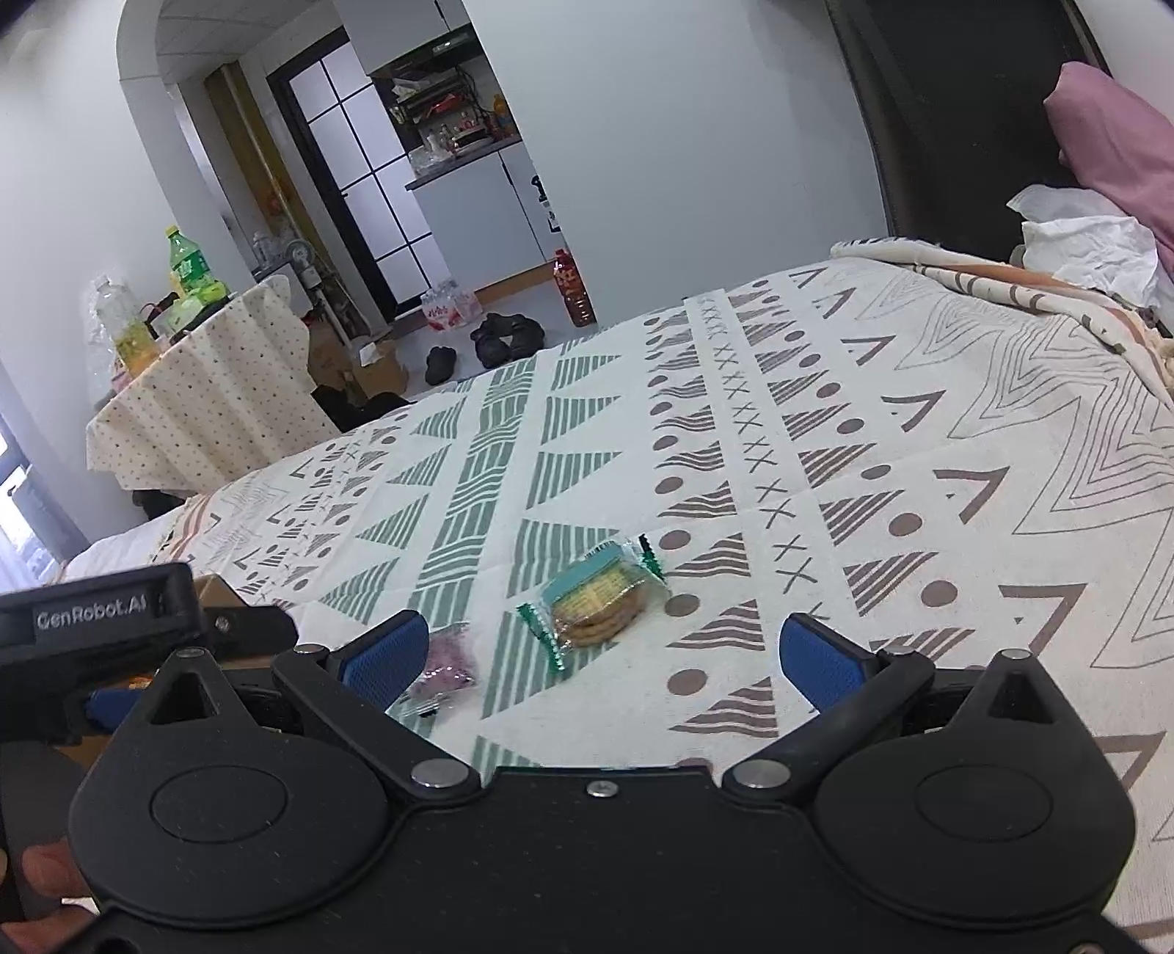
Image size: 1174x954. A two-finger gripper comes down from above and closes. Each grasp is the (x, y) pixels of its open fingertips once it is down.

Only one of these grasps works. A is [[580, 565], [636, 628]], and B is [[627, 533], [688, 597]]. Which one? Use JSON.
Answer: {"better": "A", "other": "slips"}

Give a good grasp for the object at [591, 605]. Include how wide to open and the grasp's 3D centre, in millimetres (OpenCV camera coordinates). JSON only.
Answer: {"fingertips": [[575, 554], [641, 645]], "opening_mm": 83, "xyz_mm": [1, 59, 280]}

